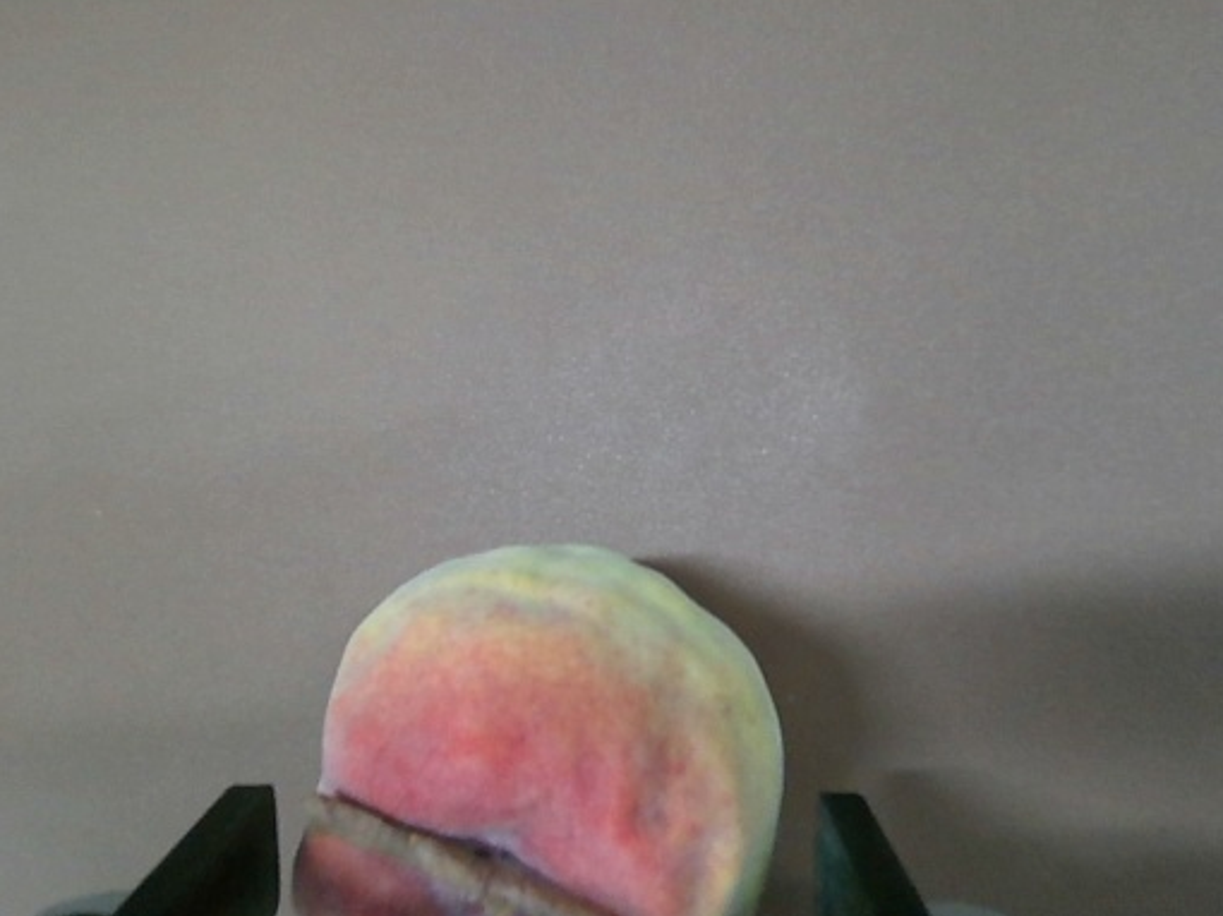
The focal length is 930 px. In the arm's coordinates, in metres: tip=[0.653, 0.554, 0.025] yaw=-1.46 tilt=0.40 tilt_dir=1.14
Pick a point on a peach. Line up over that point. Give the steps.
Peach: at (531, 862)
Spot straight below the gripper: (554, 813)
Gap right in the image: about 0.008 m (measured in the arm's xy plane; from this camera angle, the point appears left of the landing spot)
Gap up in the image: about 0.000 m
Image right, in the arm's axes = (cos(yaw), sin(yaw)) = (cos(-1.46), sin(-1.46)) = (0.111, -0.994)
Image up, in the arm's axes = (-sin(yaw), cos(yaw)) = (0.994, 0.111)
Move = gap right * image right + gap up * image up = 0.008 * (0.111, -0.994) + 0.000 * (0.994, 0.111) = (0.001, -0.008) m
Goal = tip + move = (0.653, 0.554) + (0.001, -0.008) = (0.654, 0.546) m
Length of the move = sqrt(0.001^2 + (-0.008)^2) = 0.008 m
Lined up already (within 0.02 m)? 0.008 < 0.02, so yes
